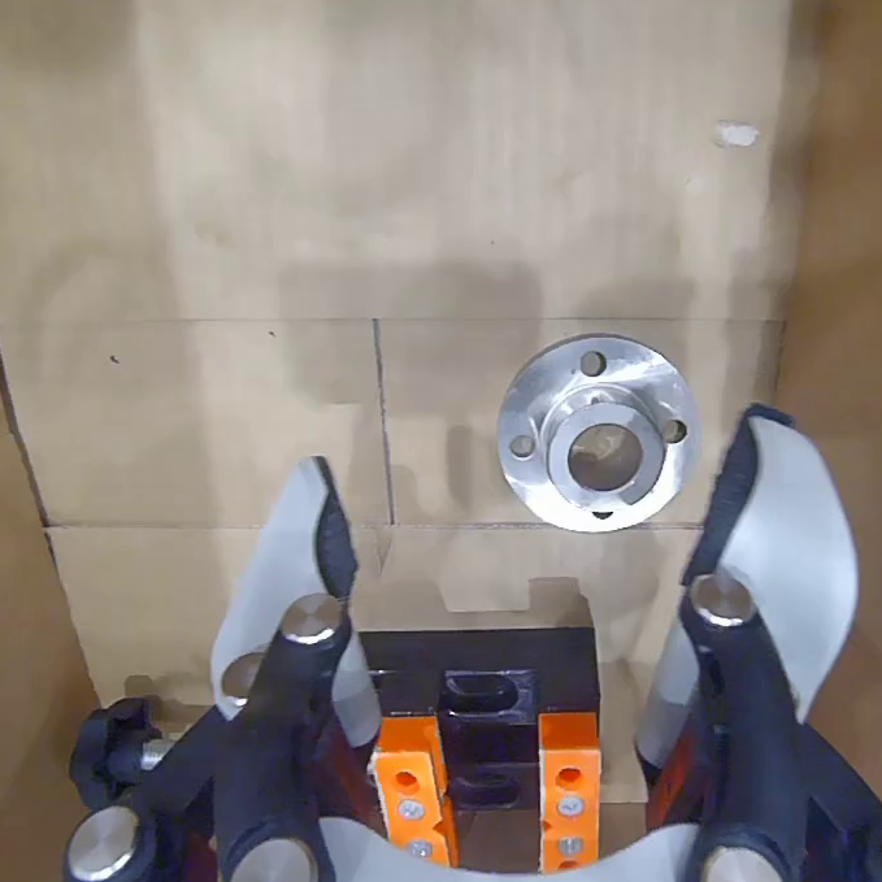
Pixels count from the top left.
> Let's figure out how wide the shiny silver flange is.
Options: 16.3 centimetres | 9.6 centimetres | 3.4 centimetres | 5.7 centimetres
5.7 centimetres
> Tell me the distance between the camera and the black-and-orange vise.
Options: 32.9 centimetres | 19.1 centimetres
19.1 centimetres
